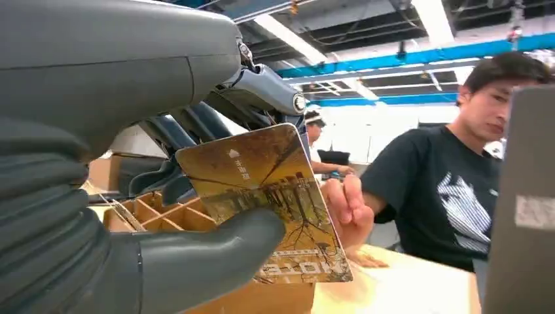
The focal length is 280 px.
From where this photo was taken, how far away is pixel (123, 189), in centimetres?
74 cm.

